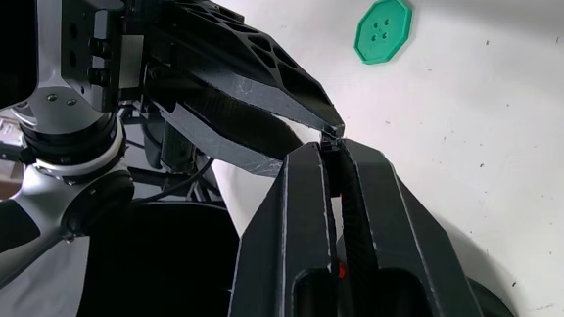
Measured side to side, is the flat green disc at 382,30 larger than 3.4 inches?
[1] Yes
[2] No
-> 2
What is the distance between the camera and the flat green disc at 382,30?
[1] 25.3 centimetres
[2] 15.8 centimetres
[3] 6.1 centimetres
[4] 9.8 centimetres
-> 1
